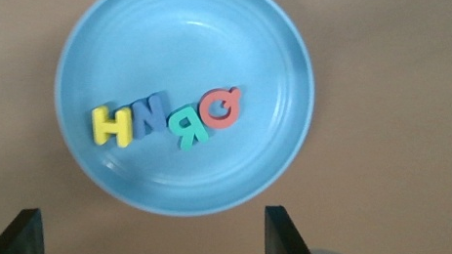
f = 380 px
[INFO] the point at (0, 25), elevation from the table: 0.000 m.
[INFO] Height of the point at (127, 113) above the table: 0.017 m.
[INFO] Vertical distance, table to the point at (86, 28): 0.022 m.
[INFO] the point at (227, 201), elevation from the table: 0.021 m.
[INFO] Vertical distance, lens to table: 0.304 m.
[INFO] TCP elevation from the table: 0.159 m.
